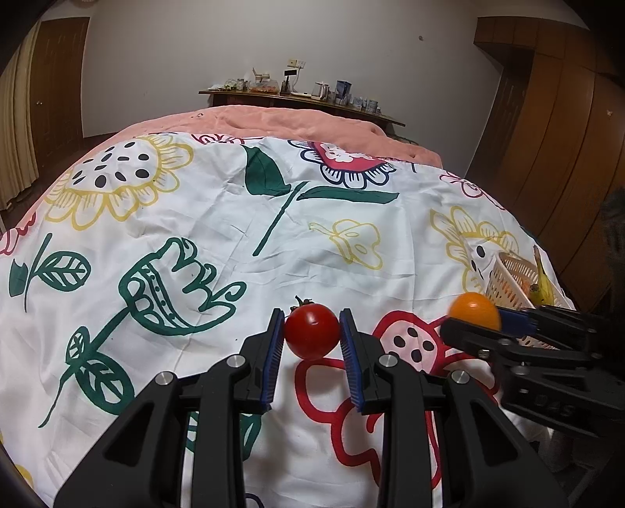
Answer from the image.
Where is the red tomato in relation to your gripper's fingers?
The tomato is between the two fingers of my gripper.

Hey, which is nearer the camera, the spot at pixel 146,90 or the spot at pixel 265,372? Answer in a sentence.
In the depth comparison of the spot at pixel 146,90 and the spot at pixel 265,372, the closer one is the spot at pixel 265,372.

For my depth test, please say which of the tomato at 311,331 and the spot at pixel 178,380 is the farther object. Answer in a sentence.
Between the tomato at 311,331 and the spot at pixel 178,380, the greater distance from the camera belongs to the tomato at 311,331.

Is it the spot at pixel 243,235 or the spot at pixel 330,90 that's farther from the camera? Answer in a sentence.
Measured from the camera, the farther of the spot at pixel 243,235 and the spot at pixel 330,90 is the spot at pixel 330,90.

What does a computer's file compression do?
It encodes a file's data more efficiently so that it takes up less storage space.

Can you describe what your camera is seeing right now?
My gripper is holding a small red tomato above a white cloth with colourful flower patterns, with another black gripper by an orange fruit and a basket on the right, and a shelf of small items against the far wall.

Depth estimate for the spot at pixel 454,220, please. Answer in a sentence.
The camera is separated from the spot at pixel 454,220 by 35.2 cm.

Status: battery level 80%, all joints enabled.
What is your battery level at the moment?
It's at 80%.

